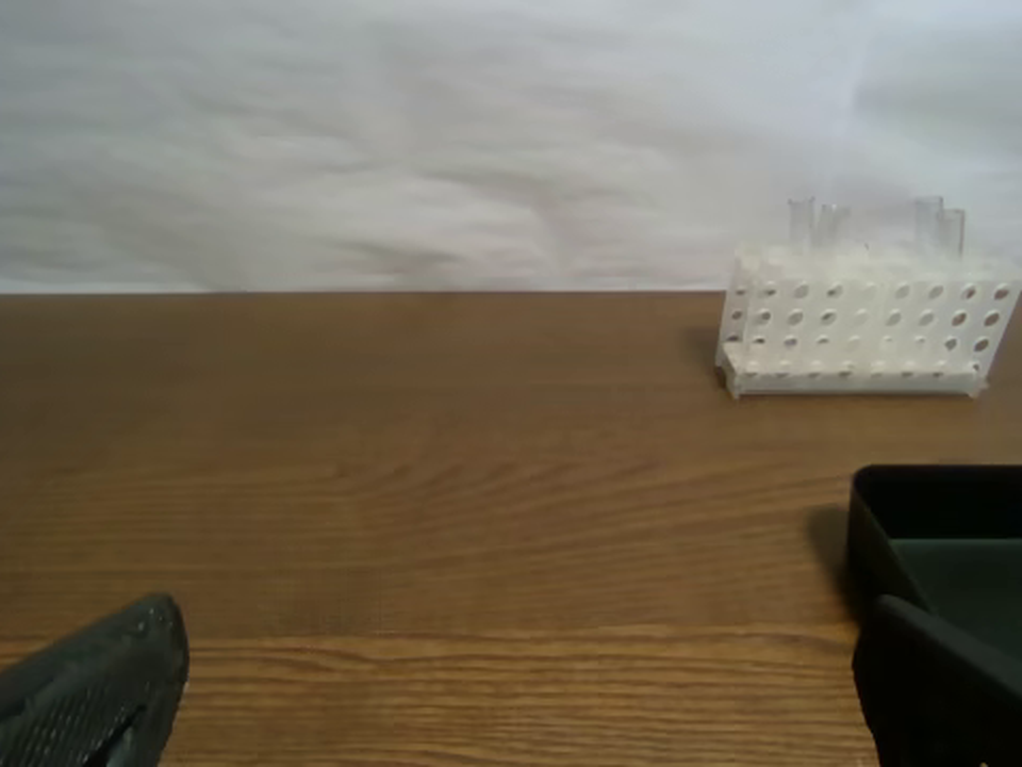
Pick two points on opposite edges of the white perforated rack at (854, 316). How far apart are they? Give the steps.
True size ≈ 18.6 cm
Edge pixels: (727, 297), (1016, 297)
Size in pixels = 1016 - 727 = 289 px
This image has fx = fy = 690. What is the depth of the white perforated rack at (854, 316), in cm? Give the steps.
Depth = focal length * true size / size in pixels = 690 * 18.6 / 289 = 44.4 cm
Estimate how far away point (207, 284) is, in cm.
63.9
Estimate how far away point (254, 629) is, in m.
0.312
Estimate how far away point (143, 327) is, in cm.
58.3
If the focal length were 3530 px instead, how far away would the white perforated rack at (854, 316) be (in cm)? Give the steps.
Depth = focal length * true size / size in pixels = 3530 * 18.6 / 289 = 227.2 cm
